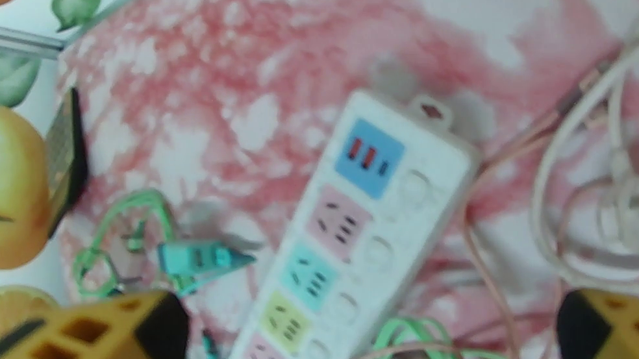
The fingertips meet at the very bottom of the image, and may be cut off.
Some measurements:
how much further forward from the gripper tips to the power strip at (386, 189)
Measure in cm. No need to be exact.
Around 13 cm to go.
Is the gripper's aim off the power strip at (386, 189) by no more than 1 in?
No
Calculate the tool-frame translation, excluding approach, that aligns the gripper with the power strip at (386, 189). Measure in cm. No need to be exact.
Shift 1 cm right and 5 cm down.
